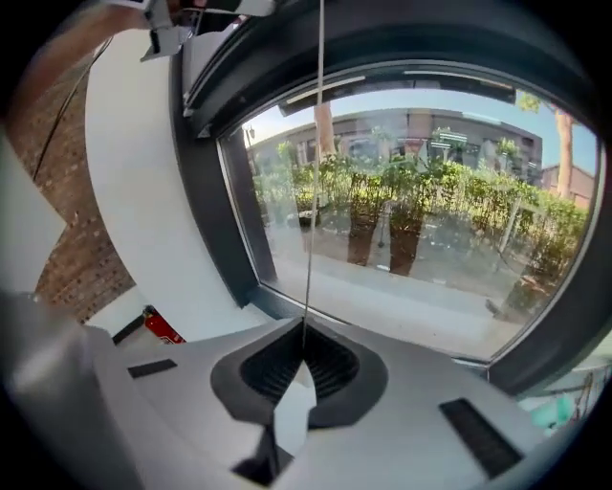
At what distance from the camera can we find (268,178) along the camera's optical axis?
0.375 meters

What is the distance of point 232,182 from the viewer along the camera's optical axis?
1.402 ft

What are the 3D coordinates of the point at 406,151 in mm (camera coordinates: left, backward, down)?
(-175, -191, -161)

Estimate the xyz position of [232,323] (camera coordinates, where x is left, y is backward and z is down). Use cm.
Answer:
(33.9, -59.6, 36.9)

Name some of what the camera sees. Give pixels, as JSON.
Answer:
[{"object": "cord", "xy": [315, 192]}]

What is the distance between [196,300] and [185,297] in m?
0.047

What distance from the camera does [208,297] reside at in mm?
493

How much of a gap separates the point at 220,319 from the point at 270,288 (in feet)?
0.943

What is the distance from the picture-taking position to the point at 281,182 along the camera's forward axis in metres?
0.362

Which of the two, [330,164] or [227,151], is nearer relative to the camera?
[330,164]

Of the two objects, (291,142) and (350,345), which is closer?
(350,345)

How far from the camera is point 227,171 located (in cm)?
40.9

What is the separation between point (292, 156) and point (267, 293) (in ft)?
1.499

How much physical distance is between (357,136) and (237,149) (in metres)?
0.333

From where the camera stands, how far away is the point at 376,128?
196 millimetres

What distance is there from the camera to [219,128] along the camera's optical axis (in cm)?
28.0

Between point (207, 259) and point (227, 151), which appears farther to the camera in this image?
point (207, 259)

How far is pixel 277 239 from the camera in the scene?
0.470 meters
